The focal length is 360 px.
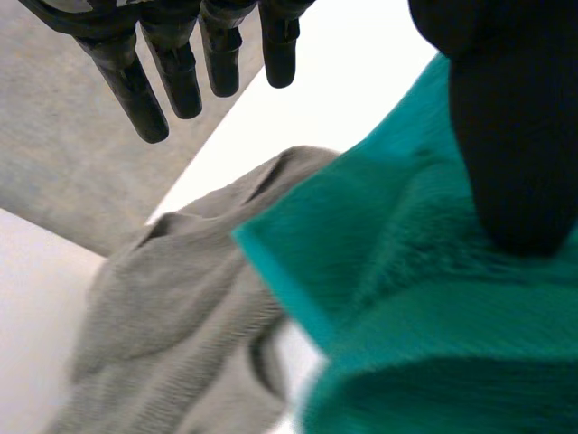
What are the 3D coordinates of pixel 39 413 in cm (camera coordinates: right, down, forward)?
(-24.0, 18.6, 33.8)

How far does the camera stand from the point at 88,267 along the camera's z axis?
0.570 metres

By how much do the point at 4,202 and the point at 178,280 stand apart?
460 mm

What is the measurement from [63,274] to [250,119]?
0.353 m

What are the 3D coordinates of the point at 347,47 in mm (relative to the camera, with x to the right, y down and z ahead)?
(59, -176, 361)

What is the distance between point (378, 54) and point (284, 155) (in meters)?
0.122

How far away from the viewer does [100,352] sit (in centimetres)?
25.8

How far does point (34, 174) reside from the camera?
1.811ft

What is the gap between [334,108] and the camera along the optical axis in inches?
12.02

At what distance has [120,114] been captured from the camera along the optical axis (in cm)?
56.4

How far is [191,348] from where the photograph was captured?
0.625ft

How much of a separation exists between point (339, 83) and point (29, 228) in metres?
0.520

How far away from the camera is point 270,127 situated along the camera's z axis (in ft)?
1.317

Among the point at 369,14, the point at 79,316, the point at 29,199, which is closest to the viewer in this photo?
the point at 369,14

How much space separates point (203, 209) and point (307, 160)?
123mm

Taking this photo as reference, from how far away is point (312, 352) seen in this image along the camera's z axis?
6.82 inches

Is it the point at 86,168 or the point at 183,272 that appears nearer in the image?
the point at 183,272

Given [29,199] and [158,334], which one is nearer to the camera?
[158,334]

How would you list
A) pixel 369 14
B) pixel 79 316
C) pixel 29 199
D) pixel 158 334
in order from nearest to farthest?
pixel 158 334 < pixel 369 14 < pixel 79 316 < pixel 29 199

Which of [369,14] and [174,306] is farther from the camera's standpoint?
[369,14]

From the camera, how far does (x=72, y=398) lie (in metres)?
0.259

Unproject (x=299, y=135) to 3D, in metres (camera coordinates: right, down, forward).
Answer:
(0.009, -0.078, 0.328)

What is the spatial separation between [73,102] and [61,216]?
187 mm
